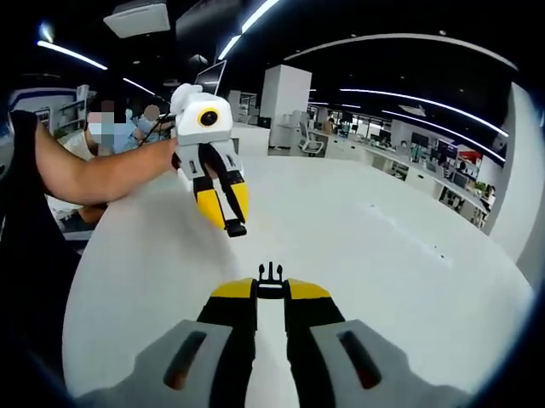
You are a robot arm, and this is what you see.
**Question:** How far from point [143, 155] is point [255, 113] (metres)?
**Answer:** Around 5.674 m.

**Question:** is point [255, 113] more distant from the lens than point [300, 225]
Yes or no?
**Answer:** Yes.

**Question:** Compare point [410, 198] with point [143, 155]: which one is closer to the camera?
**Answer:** Point [143, 155] is nearer the lens.

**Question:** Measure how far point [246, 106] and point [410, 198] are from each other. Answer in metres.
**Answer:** Around 5.836 m.

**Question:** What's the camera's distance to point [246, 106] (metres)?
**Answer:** I'd estimate 5.253 m.

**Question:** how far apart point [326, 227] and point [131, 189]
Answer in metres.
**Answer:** Approximately 0.400 m.

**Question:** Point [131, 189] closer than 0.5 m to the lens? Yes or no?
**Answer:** Yes.

